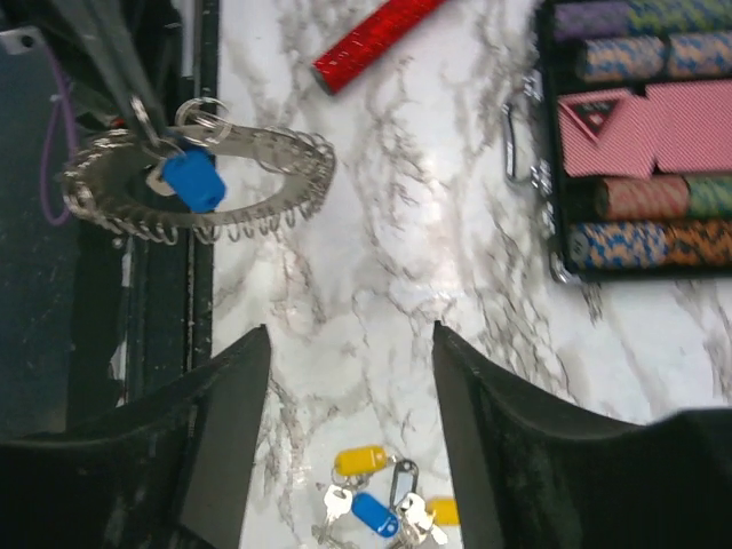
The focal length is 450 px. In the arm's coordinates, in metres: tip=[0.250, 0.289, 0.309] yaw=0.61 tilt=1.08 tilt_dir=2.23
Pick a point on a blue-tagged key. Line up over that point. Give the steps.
Blue-tagged key: pixel (189, 172)
Spot straight below the gripper: (387, 358)
Error right in the image: about -0.075 m
Error up in the image: about 0.076 m
Image right, in the arm's axes = (cos(yaw), sin(yaw)) = (cos(0.61), sin(0.61)) = (0.820, 0.573)
Image up, in the arm's axes = (-sin(yaw), cos(yaw)) = (-0.573, 0.820)
Move = error right * image right + error up * image up = -0.075 * (0.820, 0.573) + 0.076 * (-0.573, 0.820) = (-0.105, 0.019) m
New position = tip + move = (0.250, 0.289) + (-0.105, 0.019) = (0.145, 0.308) m
Distance to move = sqrt((-0.105)^2 + 0.019^2) = 0.107 m
Already lined up (within 0.02 m)? 0.107 >= 0.02, so no
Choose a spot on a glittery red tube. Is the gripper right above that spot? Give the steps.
Glittery red tube: pixel (380, 31)
Spot straight below the gripper: (387, 358)
Error right in the image: about -0.001 m
Error up in the image: about 0.339 m
Image right, in the arm's axes = (cos(yaw), sin(yaw)) = (cos(0.61), sin(0.61)) = (0.820, 0.573)
Image up, in the arm's axes = (-sin(yaw), cos(yaw)) = (-0.573, 0.820)
Move = error right * image right + error up * image up = -0.001 * (0.820, 0.573) + 0.339 * (-0.573, 0.820) = (-0.195, 0.277) m
New position = tip + move = (0.250, 0.289) + (-0.195, 0.277) = (0.055, 0.566) m
Distance to move = sqrt((-0.195)^2 + 0.277^2) = 0.339 m
Lined up (within 0.02 m)? 0.339 >= 0.02, so no
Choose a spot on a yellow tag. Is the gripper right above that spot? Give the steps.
Yellow tag: pixel (364, 460)
Spot straight below the gripper: (387, 358)
Error right in the image: about -0.023 m
Error up in the image: about -0.094 m
Image right, in the arm's axes = (cos(yaw), sin(yaw)) = (cos(0.61), sin(0.61)) = (0.820, 0.573)
Image up, in the arm's axes = (-sin(yaw), cos(yaw)) = (-0.573, 0.820)
Move = error right * image right + error up * image up = -0.023 * (0.820, 0.573) + (-0.094) * (-0.573, 0.820) = (0.035, -0.090) m
New position = tip + move = (0.250, 0.289) + (0.035, -0.090) = (0.285, 0.199) m
Distance to move = sqrt(0.035^2 + (-0.090)^2) = 0.097 m
Lined up (within 0.02 m)? 0.097 >= 0.02, so no
